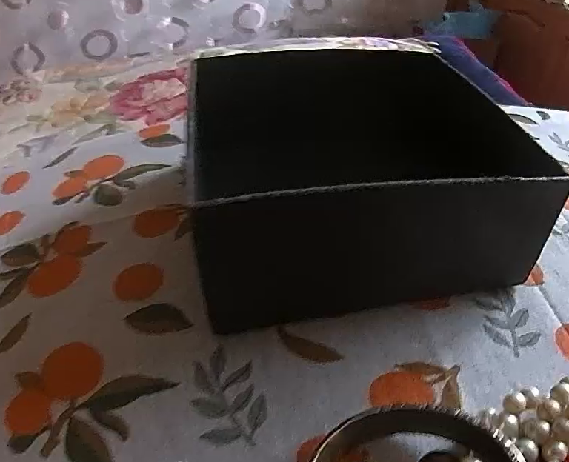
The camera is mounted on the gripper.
What depth would a depth sensor at the camera report for pixel (x=19, y=194)?
=> About 24.2 cm
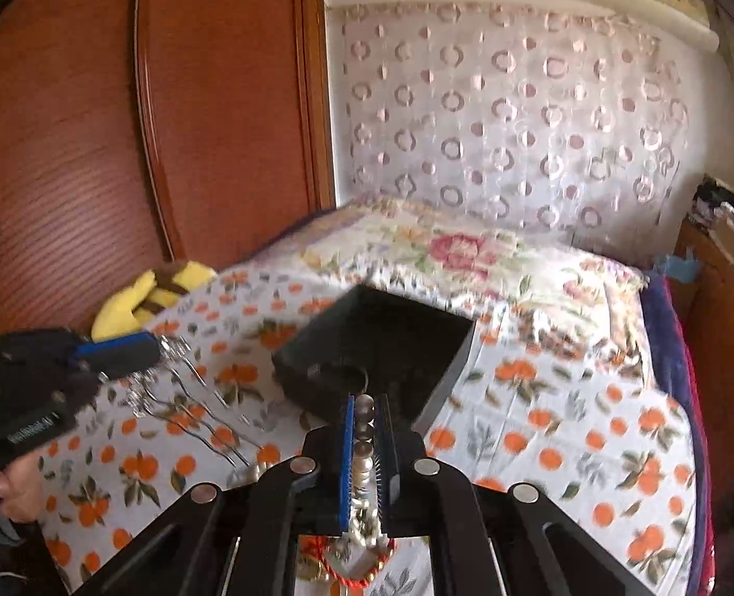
What depth would a depth sensor at the camera report for pixel (x=211, y=218)?
=> About 94.4 cm
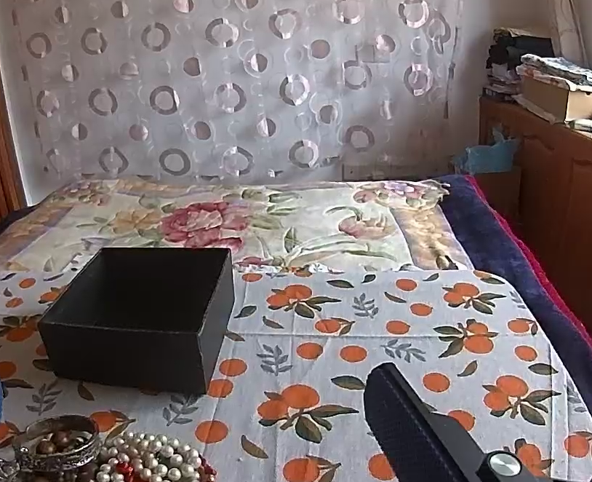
What depth would a depth sensor at the camera report for pixel (x=120, y=47)?
=> About 193.9 cm
